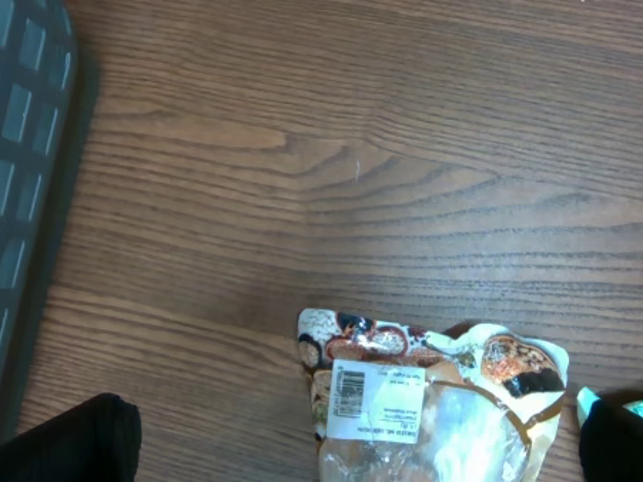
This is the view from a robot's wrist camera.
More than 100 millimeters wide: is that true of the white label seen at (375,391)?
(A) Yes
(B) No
B
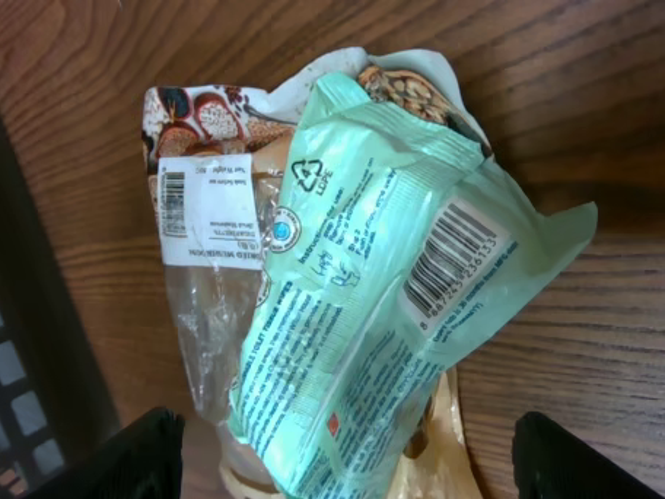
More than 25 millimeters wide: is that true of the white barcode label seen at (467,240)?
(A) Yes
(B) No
B
